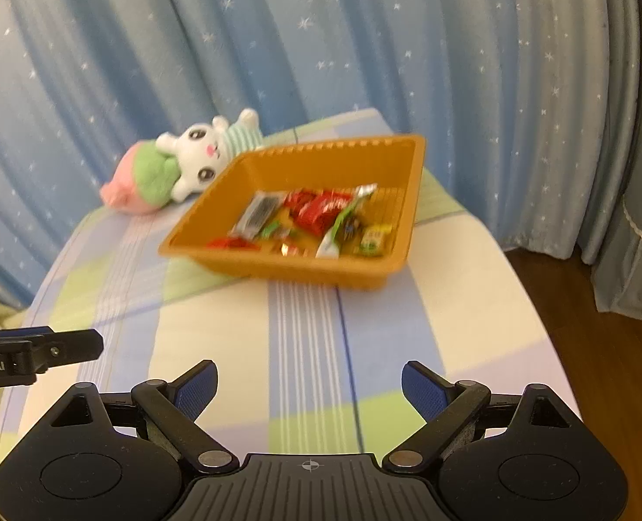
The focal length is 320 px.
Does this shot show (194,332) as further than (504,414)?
Yes

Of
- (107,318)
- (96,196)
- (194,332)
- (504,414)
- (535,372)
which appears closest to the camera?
(504,414)

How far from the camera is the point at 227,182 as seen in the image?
43.2 centimetres

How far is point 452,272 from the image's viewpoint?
298 mm

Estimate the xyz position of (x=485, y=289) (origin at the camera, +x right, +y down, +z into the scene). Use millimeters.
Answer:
(152, 25, 274)

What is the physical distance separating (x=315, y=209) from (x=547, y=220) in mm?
1113

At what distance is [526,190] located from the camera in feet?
3.290

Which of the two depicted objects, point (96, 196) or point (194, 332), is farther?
point (96, 196)

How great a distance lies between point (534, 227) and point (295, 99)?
100.4cm

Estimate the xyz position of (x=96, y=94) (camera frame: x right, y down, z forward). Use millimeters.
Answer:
(-534, -419, 576)

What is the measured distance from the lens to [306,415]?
239 millimetres

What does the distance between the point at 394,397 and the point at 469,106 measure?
76.4cm

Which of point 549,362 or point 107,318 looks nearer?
point 549,362

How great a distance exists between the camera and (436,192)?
0.387 meters

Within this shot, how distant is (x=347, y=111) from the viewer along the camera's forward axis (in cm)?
68.3

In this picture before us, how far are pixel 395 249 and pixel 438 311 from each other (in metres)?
0.076

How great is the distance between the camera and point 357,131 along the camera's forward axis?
568 millimetres

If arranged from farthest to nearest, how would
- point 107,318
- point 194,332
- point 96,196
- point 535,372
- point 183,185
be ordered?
point 96,196, point 183,185, point 107,318, point 194,332, point 535,372

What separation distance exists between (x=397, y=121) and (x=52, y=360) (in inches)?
33.65

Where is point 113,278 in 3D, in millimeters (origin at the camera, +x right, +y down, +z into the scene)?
(-339, 23, 458)

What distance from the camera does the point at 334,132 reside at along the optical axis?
1.925 feet

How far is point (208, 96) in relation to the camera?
0.631 metres

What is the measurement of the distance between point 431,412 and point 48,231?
3.820ft
